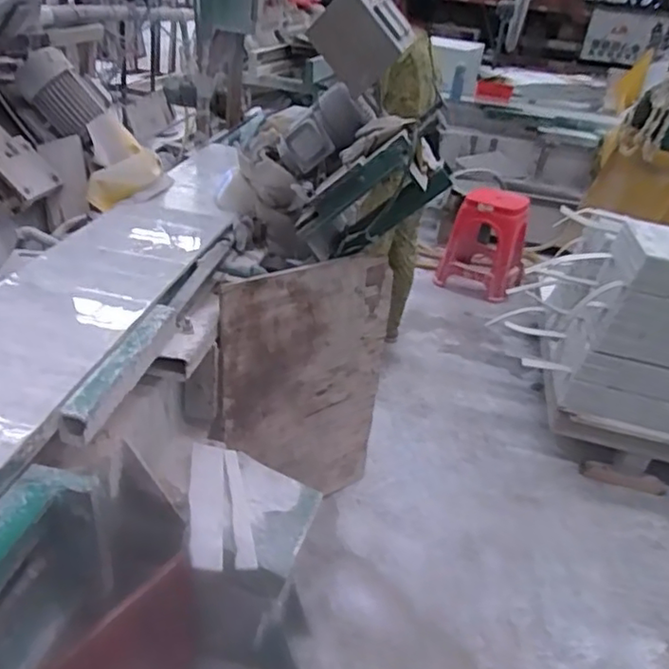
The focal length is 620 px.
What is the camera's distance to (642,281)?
5.668ft

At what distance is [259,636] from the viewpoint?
1178mm

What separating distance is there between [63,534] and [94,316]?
0.44m

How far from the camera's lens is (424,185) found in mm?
1403

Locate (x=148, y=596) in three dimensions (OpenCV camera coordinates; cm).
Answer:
(-32.6, 45.8, 104.4)

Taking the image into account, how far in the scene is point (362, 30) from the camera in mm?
1274

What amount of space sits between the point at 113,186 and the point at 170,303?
0.55m

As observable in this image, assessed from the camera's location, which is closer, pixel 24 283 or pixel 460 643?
pixel 24 283

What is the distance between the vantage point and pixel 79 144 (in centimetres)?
164.0

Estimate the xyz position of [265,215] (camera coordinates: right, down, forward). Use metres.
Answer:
(-0.186, -0.310, 1.647)

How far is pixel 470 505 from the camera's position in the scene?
5.880ft

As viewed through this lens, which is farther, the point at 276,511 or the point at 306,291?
the point at 306,291

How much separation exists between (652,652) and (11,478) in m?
1.50

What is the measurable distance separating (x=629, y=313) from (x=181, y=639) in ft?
4.70

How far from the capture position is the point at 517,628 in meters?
1.48

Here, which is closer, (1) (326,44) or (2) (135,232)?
(1) (326,44)

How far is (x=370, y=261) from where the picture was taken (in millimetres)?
1547

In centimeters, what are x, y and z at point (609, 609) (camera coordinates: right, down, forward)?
(69.4, 70.1, 157.3)

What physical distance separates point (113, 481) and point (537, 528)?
1201mm

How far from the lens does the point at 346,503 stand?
1.77 m

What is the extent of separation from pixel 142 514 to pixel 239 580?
0.732ft

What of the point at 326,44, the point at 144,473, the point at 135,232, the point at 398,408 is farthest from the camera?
the point at 398,408

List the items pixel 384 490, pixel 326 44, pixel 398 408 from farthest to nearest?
pixel 398 408, pixel 384 490, pixel 326 44
